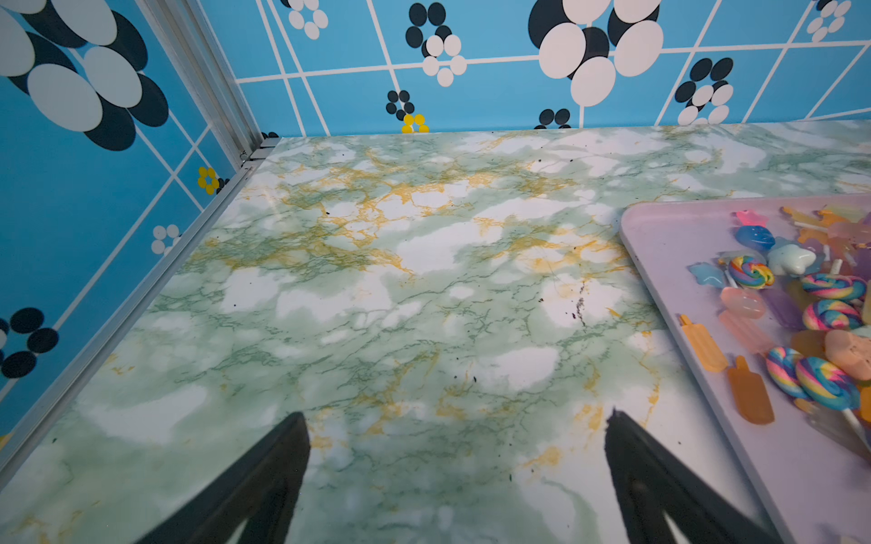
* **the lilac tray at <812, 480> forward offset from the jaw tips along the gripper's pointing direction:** 22 mm
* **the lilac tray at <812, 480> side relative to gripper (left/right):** right
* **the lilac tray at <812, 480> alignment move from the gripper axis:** right 174 mm and down 70 mm
